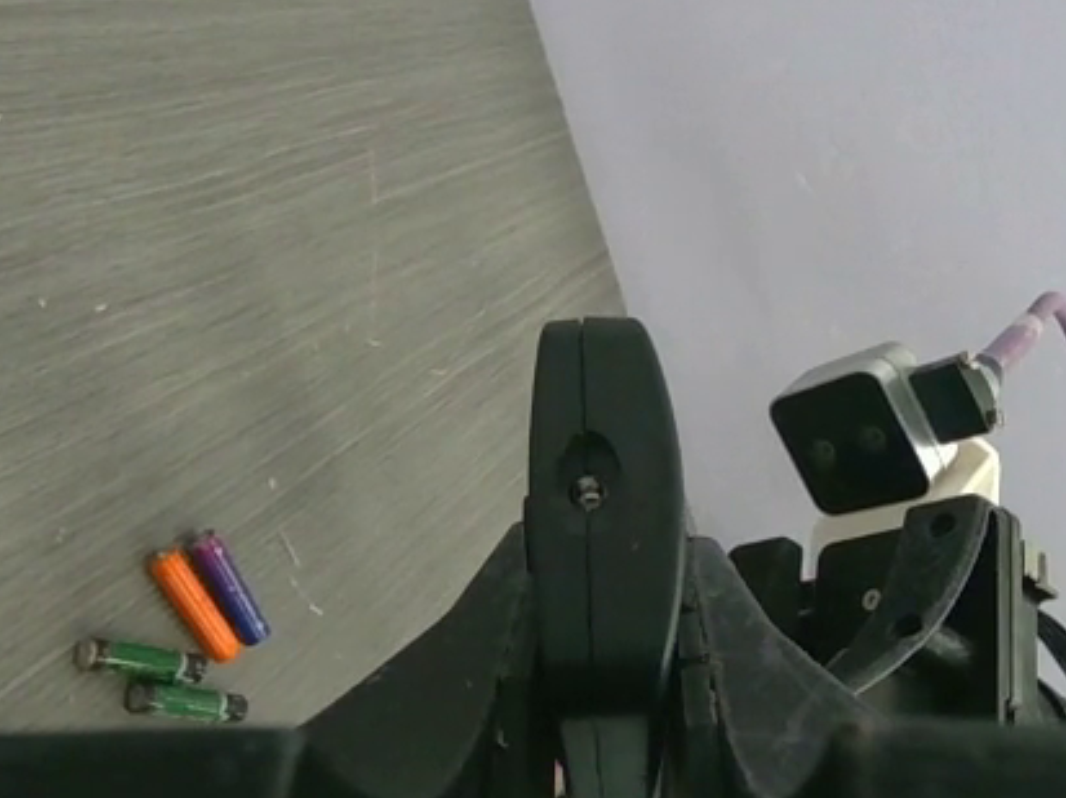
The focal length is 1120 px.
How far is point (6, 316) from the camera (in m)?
0.330
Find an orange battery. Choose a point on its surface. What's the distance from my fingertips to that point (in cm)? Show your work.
Where the fingertips would meet: pixel (603, 552), depth ≈ 14.9 cm
Orange battery: pixel (181, 590), depth ≈ 36.1 cm
Forward = object depth - fingertip depth = 36.1 - 14.9 = 21.2 cm
Right of the fingertips ≈ -14.2 cm
Down from the fingertips ≈ 3.9 cm
Straight-line distance = √(forward² + right² + down²) = √(21.2² + (-14.2)² + 3.9²) = 25.8 cm
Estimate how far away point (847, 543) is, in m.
0.312
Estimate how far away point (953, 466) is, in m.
0.314
